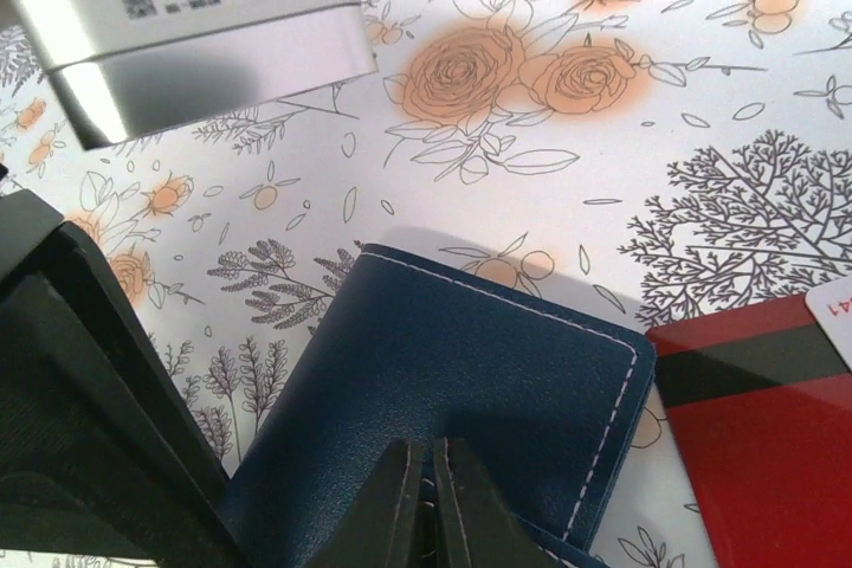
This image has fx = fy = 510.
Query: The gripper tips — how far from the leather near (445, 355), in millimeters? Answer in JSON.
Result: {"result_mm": 24}
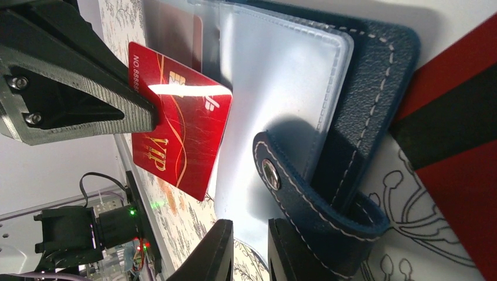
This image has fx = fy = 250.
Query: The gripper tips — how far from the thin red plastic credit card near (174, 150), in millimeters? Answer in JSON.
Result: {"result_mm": 70}
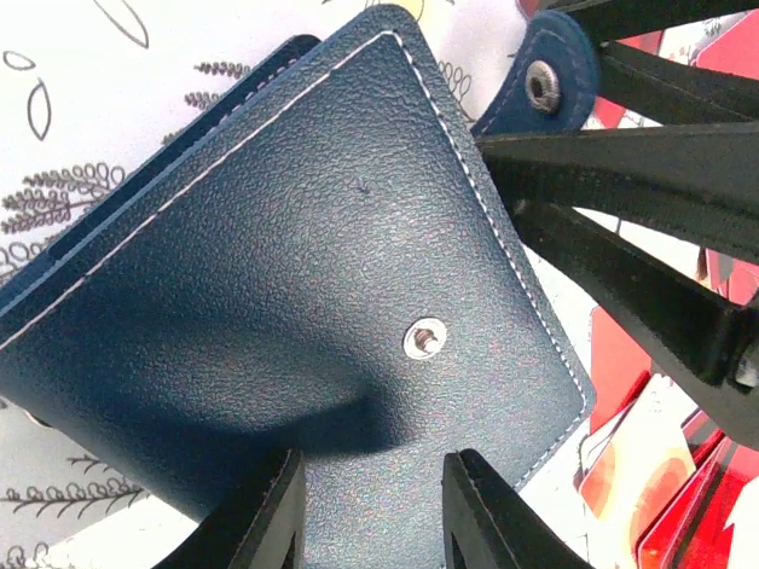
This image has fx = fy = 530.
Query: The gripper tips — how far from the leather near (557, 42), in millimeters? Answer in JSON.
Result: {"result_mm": 89}
